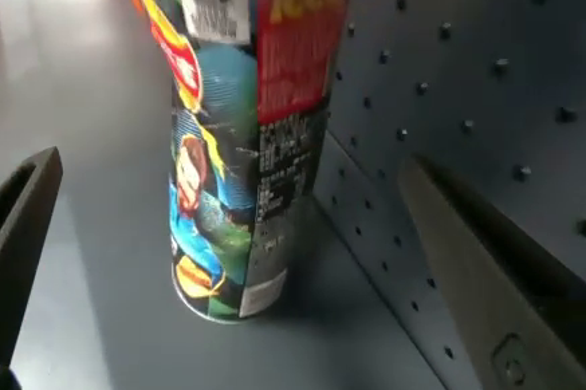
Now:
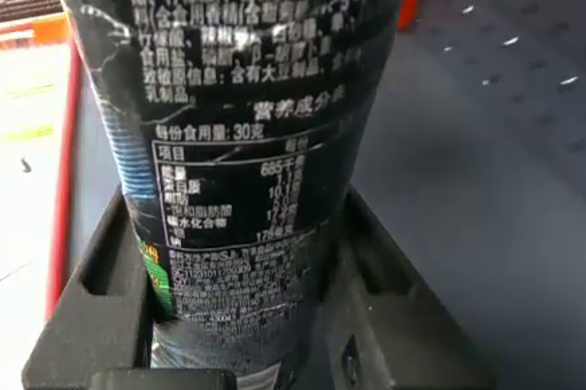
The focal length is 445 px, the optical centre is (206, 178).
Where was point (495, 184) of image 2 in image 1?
hidden
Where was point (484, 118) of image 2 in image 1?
hidden
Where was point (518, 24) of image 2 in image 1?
hidden
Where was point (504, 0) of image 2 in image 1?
hidden
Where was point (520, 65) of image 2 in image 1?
hidden
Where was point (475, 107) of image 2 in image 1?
hidden
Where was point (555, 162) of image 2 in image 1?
hidden
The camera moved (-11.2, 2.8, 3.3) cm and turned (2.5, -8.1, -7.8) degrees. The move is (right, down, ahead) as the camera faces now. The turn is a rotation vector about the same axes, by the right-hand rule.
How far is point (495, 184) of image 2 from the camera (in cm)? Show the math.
Match in image 1: hidden, so can't triangulate
Depth ≈ 24.0 cm
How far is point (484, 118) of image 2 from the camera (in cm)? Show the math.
Match in image 1: hidden, so can't triangulate
Depth ≈ 26.9 cm
